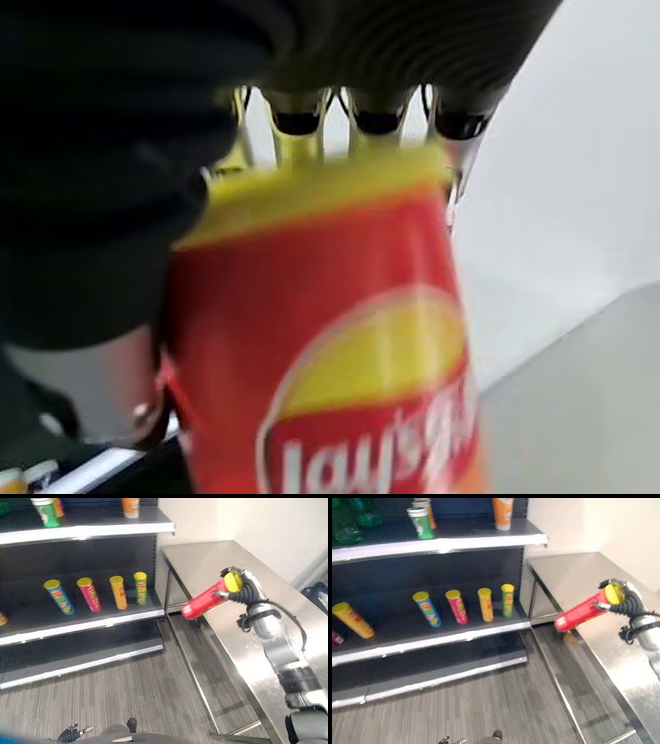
Quick one: depth of the surface at (17,361), in cm? Number only.
6.3
Find the real distance, not the image one, between the surface at (276,424) and the surface at (167,300). I need it in cm. Number only.
3.2
What's the depth of the surface at (348,453) in this frame, in cm? Number only.
7.8
Depth of the surface at (167,300) from the viewer, in cm? Number only.
7.8
Please determine how far apart the surface at (17,361) and the surface at (207,278) are. I need it in cm. Number only.
3.2
